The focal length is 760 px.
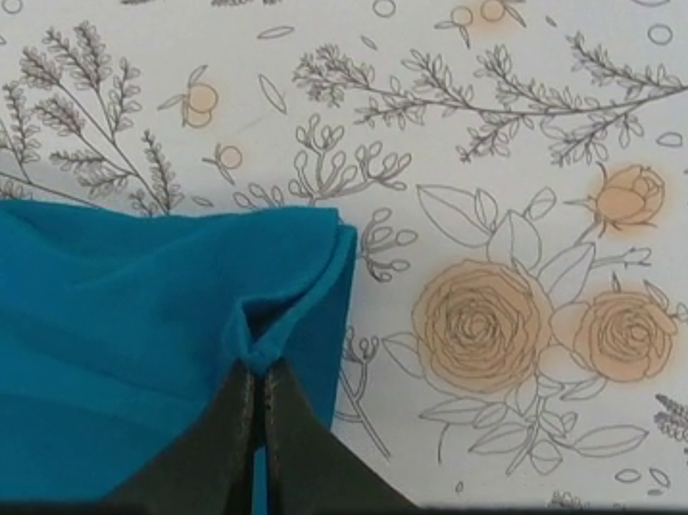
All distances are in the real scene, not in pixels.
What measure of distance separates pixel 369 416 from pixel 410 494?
0.085 ft

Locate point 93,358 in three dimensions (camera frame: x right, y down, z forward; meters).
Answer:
(-0.070, 0.028, 0.206)

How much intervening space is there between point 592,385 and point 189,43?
157 mm

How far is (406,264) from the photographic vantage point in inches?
8.90

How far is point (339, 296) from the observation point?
0.207 meters

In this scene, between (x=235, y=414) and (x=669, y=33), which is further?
(x=669, y=33)

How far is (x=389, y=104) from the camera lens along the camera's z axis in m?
0.228

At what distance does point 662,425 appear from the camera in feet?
0.733

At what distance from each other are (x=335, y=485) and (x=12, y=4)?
20.8 cm

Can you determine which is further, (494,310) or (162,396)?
(494,310)

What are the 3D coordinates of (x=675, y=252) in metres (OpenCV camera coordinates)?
(0.094, -0.001, 0.225)

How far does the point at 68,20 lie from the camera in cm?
23.1

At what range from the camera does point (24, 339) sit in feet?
0.679

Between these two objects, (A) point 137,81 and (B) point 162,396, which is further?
(A) point 137,81

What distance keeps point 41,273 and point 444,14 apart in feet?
0.457

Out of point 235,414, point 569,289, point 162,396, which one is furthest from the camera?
point 569,289

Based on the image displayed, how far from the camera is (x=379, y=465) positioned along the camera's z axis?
22.4 centimetres

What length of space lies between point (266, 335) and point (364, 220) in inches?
2.96

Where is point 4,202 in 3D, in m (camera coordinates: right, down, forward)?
(-0.103, -0.017, 0.221)

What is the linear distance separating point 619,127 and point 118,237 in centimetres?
14.8

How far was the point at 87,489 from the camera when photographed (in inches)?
8.46

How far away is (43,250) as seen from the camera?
0.206m

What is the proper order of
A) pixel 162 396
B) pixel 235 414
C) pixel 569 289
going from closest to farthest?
pixel 235 414, pixel 162 396, pixel 569 289
